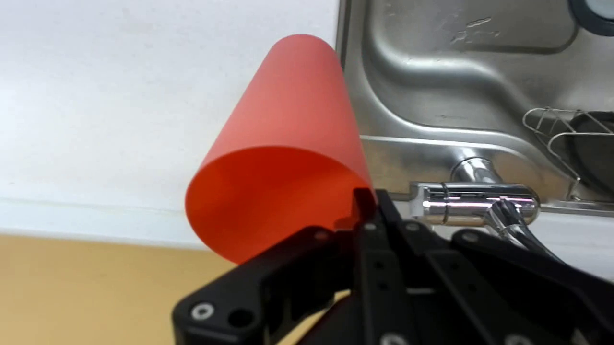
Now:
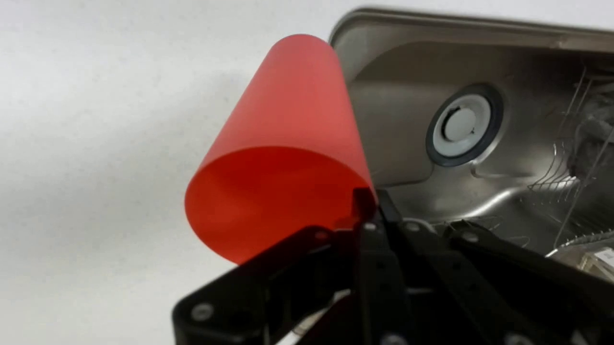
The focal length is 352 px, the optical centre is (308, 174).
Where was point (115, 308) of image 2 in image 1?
[128, 80]
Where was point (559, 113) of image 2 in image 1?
out of view
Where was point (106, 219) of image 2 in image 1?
out of view
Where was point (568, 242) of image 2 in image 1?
out of view
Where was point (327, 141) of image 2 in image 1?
moved
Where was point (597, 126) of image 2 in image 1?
out of view
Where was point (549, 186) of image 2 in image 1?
out of view
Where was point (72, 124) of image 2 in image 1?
out of view
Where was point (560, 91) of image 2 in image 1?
out of view
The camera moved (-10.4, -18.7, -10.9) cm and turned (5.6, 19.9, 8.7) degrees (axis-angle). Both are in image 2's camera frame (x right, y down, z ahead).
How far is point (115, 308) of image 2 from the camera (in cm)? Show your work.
Same point in image 1: (128, 80)
Lens distortion: small
Corrected for the turn = (128, 80) rotated by (-5.6, -19.9, -8.7) degrees = (-77, 140)
Disparity in x = -77 - 115 = -192 px
Pixels from centre = -77 - 308 = -385 px
Depth = (focal length * move right - pixels from centre * move ahead) / disparity = (352 * (-10.4) - (-385) * (-10.9)) / (-192) = (-3660.8 - 4196.5) / (-192) = -7857.3 / (-192) = 40.9 cm
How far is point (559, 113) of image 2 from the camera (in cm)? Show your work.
Same point in image 1: out of view, so can't triangulate
Depth: about 70.8 cm
